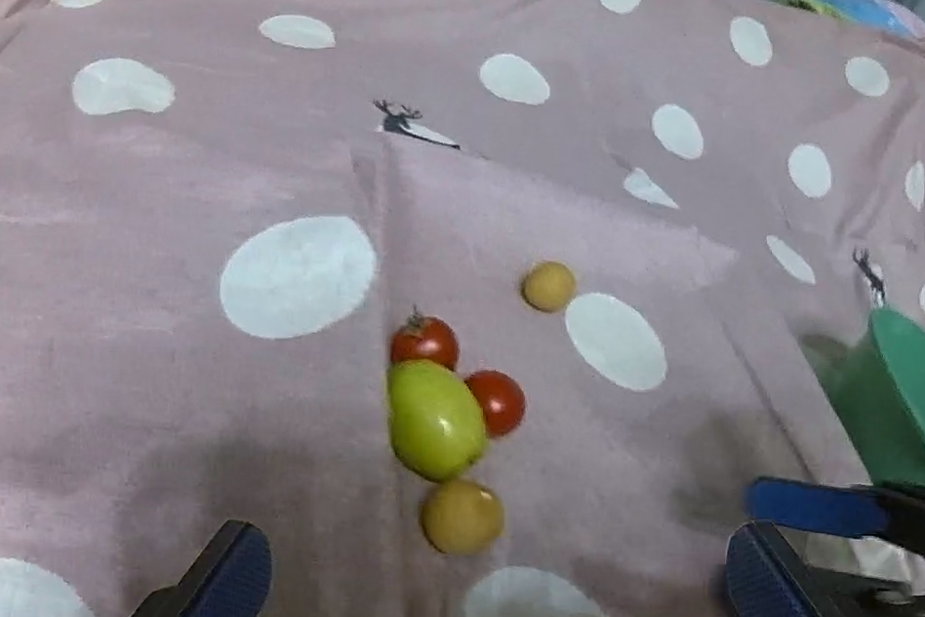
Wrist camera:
How broad is the round brownish-yellow fruit at pixel (462, 517)? (Unit: mm) 28 millimetres
What's the depth of the round brownish-yellow fruit at pixel (462, 517) in this frame? (Unit: mm) 198 millimetres
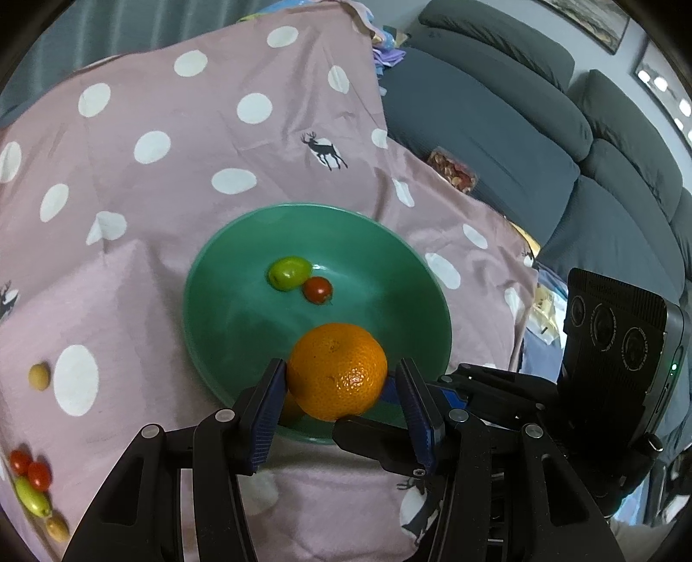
How broad is the orange at pixel (337, 371)? (Unit: mm) 44 millimetres
What's the depth of the green bowl at pixel (207, 298) in this frame? (Unit: mm) 193 millimetres
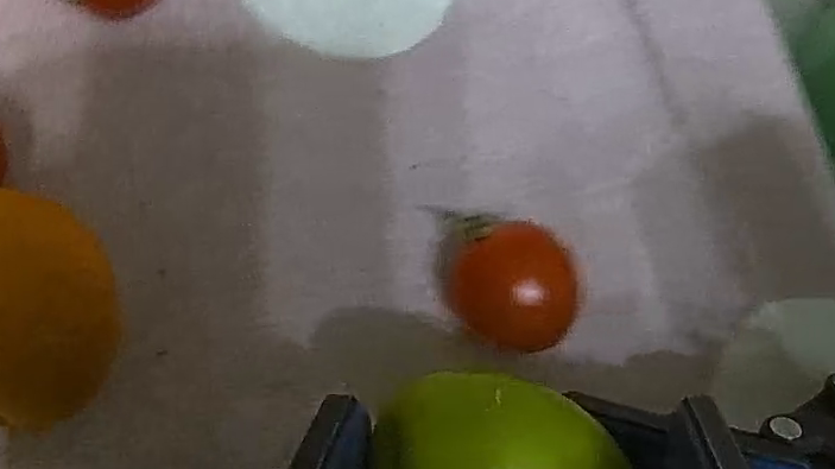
How broad is the lone red tomato at pixel (514, 286)? (Unit: mm) 29 millimetres
What's the depth of the dark green oval fruit at pixel (500, 464) in this frame? (Unit: mm) 104 millimetres
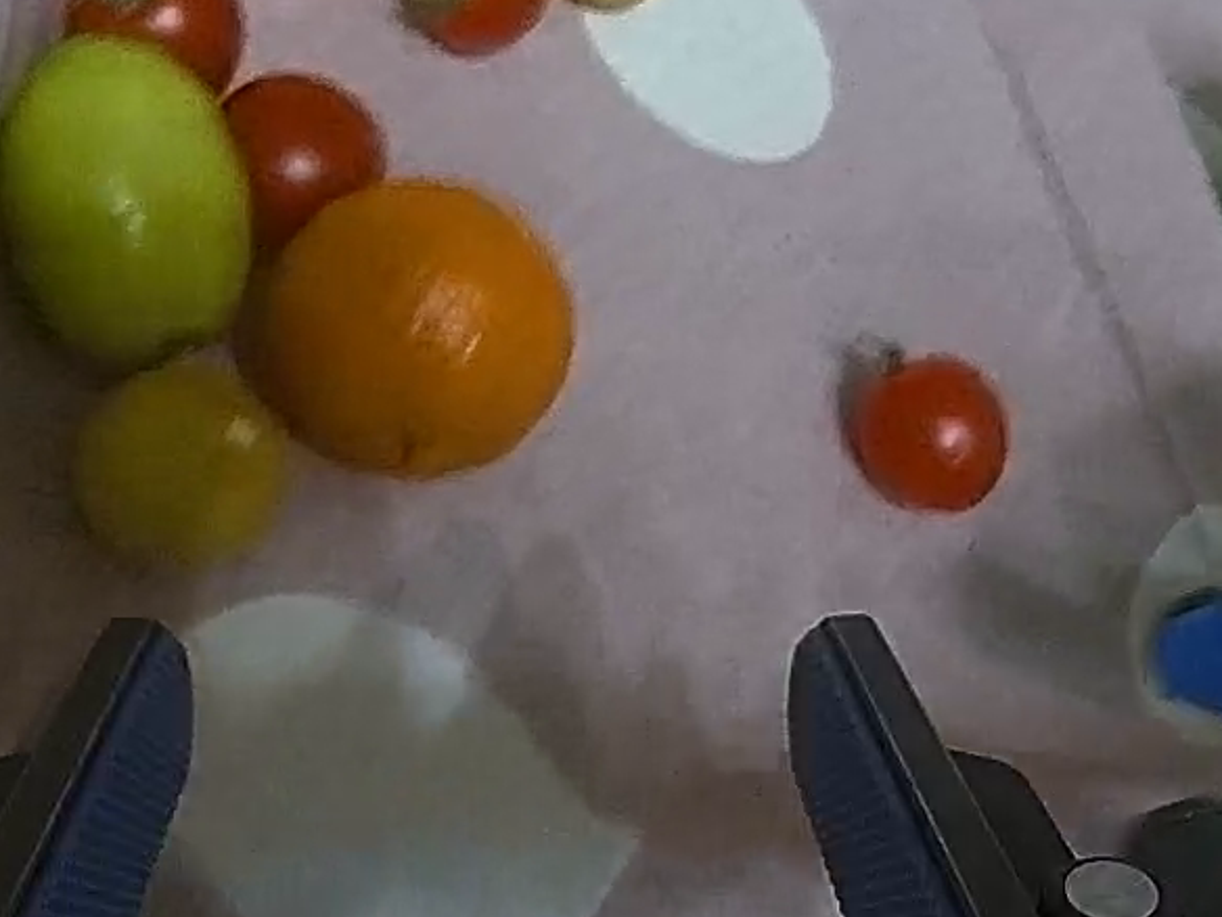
How broad is the yellowish fruit at pixel (178, 459)? (Unit: mm) 27 millimetres
What's the depth of the yellowish fruit at pixel (178, 459) in this frame? (Unit: mm) 157 millimetres
